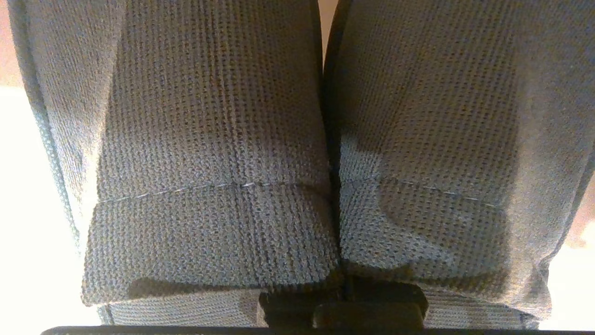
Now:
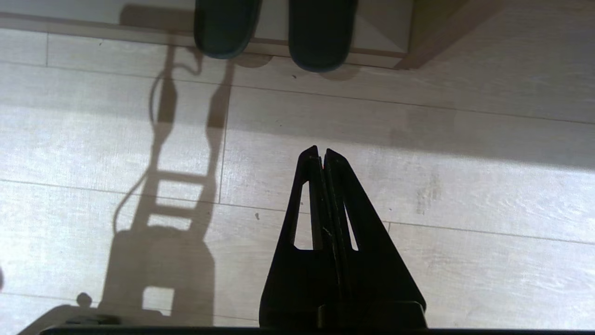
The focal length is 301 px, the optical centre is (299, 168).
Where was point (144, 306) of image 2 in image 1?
out of view
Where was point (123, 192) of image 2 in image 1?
out of view
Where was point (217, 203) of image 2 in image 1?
out of view
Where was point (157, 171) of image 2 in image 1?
out of view
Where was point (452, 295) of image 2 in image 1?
out of view
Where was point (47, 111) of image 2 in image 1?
out of view
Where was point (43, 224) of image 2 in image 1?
out of view
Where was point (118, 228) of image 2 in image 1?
out of view
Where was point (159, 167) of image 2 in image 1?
out of view
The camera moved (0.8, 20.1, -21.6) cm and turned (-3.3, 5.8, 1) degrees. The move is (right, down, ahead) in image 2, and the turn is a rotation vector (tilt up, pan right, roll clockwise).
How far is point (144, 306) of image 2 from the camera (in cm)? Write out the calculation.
Match in image 1: out of view, so can't triangulate
Estimated depth ≈ 51.1 cm
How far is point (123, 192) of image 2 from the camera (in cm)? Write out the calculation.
Match in image 1: out of view, so can't triangulate
Estimated depth ≈ 50.0 cm
